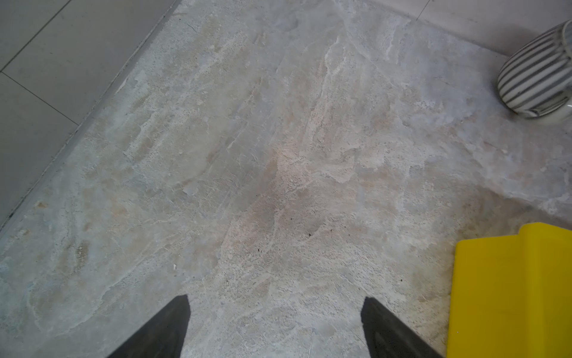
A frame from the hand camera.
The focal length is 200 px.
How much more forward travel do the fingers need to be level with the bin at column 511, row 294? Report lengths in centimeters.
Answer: about 4.2 centimeters
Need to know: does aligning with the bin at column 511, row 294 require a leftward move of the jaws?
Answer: no
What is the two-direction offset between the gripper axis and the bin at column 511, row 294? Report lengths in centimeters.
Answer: right: 18.5 centimeters; down: 5.8 centimeters
